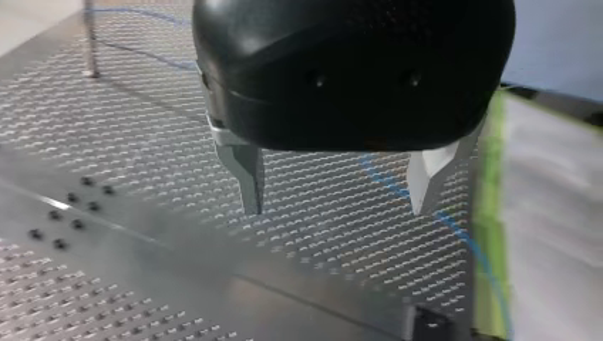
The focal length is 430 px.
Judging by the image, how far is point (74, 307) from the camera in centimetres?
44.5

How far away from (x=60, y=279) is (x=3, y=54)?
0.424 metres

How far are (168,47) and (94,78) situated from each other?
15.7cm

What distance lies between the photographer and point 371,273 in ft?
1.862

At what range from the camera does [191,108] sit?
0.696 m

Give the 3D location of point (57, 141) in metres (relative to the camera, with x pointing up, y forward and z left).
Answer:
(0.057, 0.583, 0.335)

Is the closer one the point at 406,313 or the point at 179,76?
the point at 406,313

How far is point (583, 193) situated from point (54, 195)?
34.79 inches

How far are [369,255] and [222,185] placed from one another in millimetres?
224

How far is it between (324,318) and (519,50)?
772 mm

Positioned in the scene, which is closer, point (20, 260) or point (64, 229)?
point (20, 260)

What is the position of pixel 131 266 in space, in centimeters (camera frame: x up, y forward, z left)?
(-9.4, 49.1, 19.8)

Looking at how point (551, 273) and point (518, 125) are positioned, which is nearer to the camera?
point (551, 273)

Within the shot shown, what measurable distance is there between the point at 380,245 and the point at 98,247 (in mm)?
357

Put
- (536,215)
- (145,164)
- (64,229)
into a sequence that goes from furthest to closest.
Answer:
(536,215)
(145,164)
(64,229)

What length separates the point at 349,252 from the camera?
0.582 metres

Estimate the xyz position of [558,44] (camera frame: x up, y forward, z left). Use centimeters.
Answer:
(29.7, 92.2, -53.6)

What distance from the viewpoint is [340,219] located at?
617 millimetres

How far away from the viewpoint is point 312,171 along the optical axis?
0.668 m

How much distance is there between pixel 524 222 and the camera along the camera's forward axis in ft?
2.346

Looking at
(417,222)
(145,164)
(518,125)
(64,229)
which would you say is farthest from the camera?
(518,125)

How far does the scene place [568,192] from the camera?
0.813 metres

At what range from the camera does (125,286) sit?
0.474 metres
